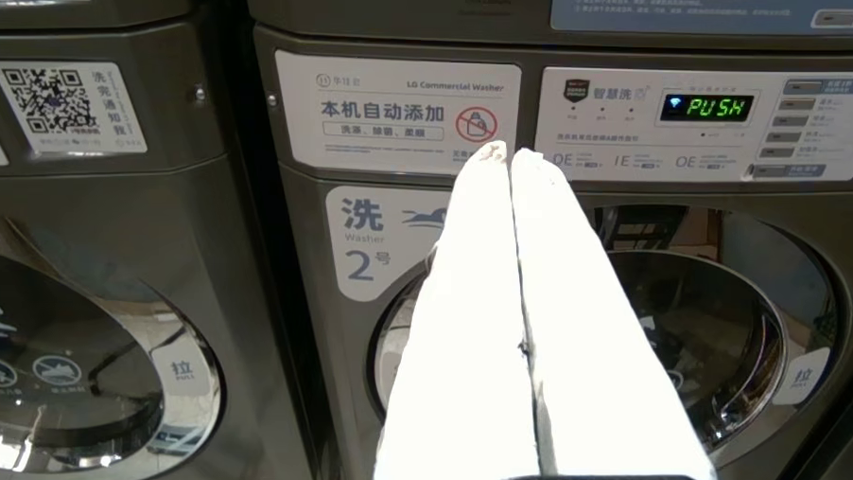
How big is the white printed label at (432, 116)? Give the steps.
Actual span ≈ 18.7 cm
Edge pixels: (284, 108), (516, 122)
Span in pixels = √((516 - 284)² + (122 - 108)²) = 232 px
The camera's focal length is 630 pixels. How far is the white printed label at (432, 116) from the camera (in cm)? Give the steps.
Distance = focal length · actual span / span in pixels = 630 · 18.7 / 232 = 50.8 cm
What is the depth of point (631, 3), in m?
0.432
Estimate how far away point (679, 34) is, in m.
0.447
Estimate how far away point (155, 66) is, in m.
0.496
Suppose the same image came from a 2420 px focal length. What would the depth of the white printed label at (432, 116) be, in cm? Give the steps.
Distance = focal length · actual span / span in pixels = 2420 · 18.7 / 232 = 195.1 cm
